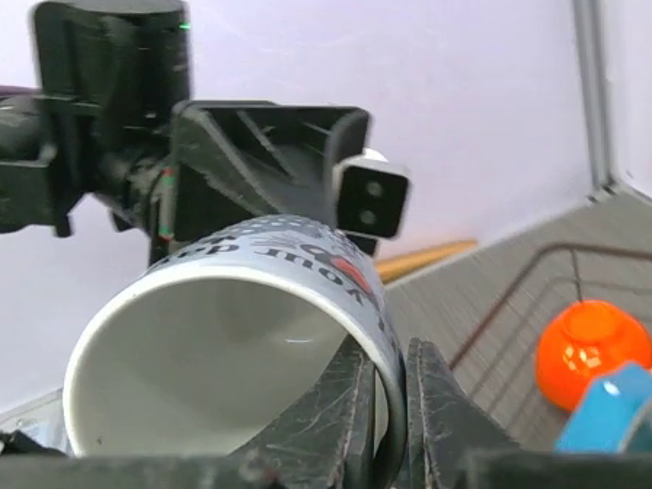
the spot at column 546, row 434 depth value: 53.5 cm.
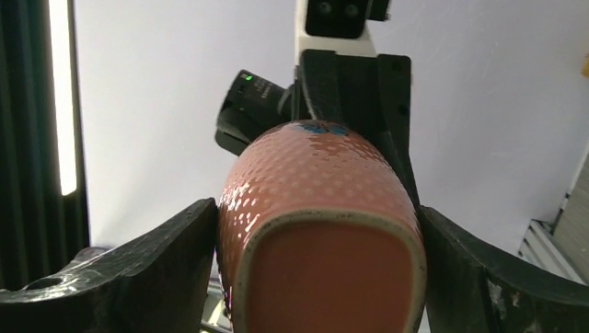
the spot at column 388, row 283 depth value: 11.2 cm.
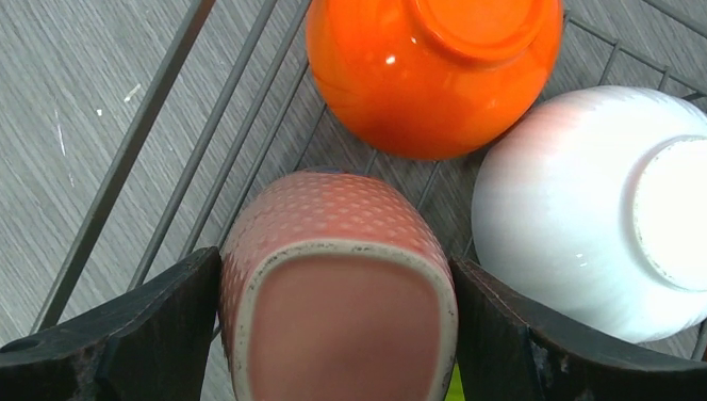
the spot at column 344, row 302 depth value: 10.4 cm.
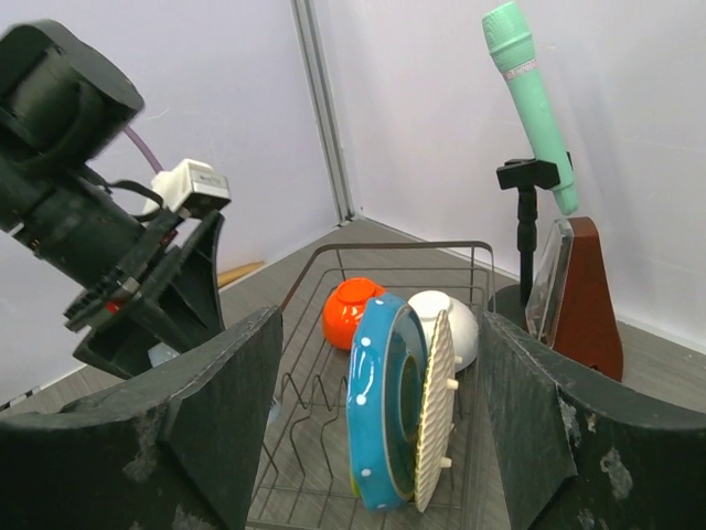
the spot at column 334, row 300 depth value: 64.6 cm.
